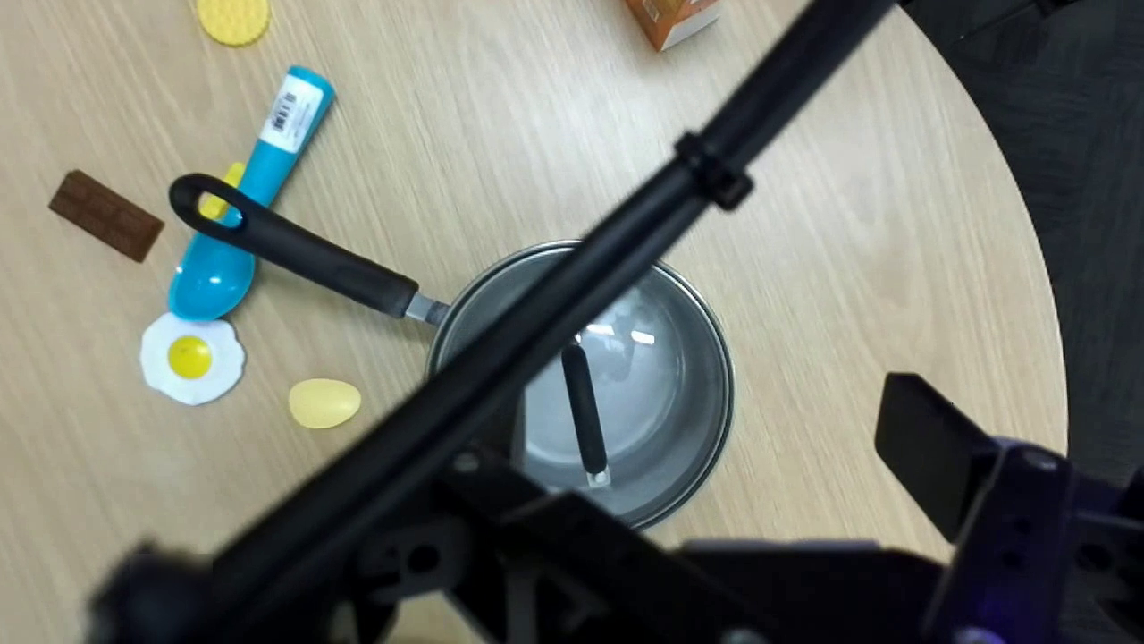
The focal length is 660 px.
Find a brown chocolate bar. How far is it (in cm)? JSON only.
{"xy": [105, 216], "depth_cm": 43.6}
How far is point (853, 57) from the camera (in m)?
0.451
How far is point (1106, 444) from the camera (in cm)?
125.5
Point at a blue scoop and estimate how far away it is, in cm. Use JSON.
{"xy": [269, 170], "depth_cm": 41.9}
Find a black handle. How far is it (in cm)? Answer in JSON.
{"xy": [583, 407], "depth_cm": 32.5}
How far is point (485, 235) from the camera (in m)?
0.457
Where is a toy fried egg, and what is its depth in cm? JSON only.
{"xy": [220, 371], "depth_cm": 45.3}
